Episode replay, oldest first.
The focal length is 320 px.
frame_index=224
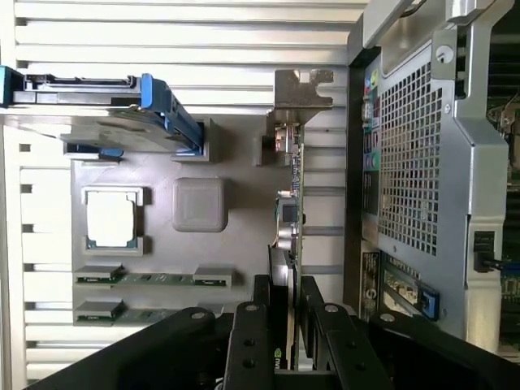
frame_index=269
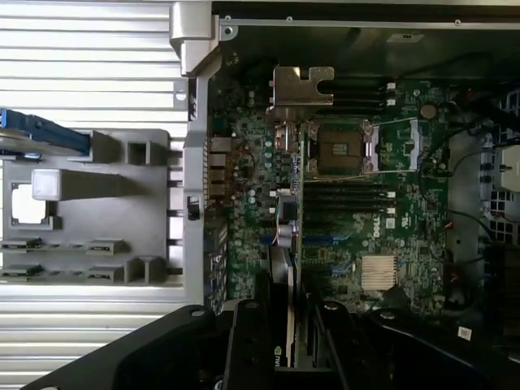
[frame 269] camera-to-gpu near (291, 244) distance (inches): 6.1
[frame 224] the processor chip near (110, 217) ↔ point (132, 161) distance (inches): 2.2
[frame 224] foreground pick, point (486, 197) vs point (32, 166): point (486, 197)
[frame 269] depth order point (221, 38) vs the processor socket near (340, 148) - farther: processor socket near (340, 148)
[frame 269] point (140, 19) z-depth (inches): 16.7
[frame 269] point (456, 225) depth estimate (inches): 16.8
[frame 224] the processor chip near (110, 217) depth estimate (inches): 11.7
